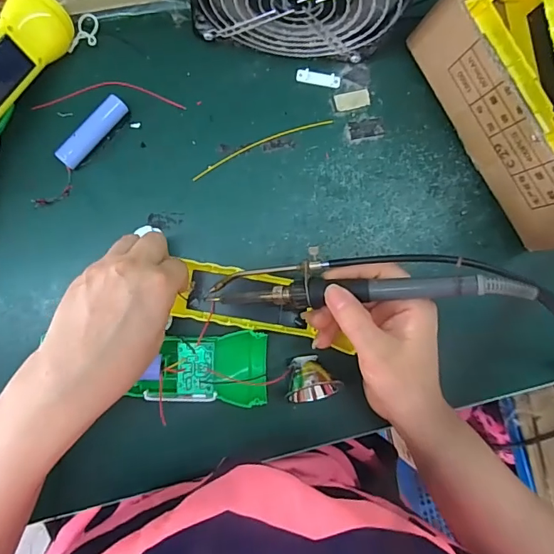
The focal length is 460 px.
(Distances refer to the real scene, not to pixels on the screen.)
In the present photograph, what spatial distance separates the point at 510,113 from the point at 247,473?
0.291 meters

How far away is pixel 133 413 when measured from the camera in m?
0.334

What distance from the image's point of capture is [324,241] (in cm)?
37.5

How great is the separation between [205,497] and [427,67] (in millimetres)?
354

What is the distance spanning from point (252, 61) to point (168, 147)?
0.104 metres

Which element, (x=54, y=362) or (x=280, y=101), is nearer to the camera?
(x=54, y=362)

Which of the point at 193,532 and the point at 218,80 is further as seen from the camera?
the point at 218,80

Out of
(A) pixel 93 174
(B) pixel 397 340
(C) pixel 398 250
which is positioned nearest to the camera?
(B) pixel 397 340

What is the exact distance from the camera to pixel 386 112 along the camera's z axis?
38.5 centimetres

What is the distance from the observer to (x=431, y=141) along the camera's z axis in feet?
1.279

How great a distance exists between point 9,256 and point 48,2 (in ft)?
0.640

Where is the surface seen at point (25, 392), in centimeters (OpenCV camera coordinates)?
(-13.2, 5.8, 23.8)

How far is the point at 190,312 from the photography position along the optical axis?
34.3 cm

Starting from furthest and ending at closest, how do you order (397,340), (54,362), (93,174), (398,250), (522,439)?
(522,439), (398,250), (93,174), (397,340), (54,362)

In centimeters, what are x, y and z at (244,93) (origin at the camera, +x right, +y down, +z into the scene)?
(-2.8, -15.7, 36.8)

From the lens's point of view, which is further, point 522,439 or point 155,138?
point 522,439

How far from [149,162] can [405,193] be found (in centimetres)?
21.4

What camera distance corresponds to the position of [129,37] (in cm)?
35.4

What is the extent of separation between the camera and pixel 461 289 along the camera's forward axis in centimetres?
29.1

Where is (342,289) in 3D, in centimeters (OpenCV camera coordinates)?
(4.1, 0.5, 30.5)

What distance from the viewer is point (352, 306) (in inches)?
11.78

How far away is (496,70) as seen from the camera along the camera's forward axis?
1.008 feet

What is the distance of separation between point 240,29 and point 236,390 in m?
0.273
